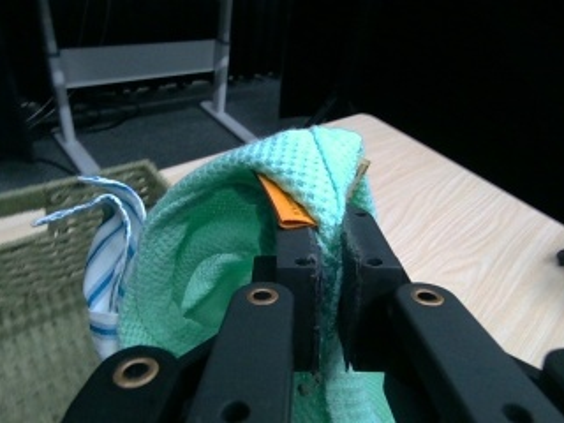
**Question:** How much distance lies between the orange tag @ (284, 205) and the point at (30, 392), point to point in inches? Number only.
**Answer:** 11.7

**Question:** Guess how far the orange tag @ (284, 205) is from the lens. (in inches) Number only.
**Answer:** 3.9

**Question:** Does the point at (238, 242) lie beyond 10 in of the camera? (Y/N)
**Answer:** N.

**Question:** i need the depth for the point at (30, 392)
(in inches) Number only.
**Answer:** 11.2

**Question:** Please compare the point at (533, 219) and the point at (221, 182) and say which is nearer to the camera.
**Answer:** point at (221, 182)

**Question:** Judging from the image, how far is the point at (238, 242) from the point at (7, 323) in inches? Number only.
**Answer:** 11.4

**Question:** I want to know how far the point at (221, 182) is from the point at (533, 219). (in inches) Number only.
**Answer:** 24.7

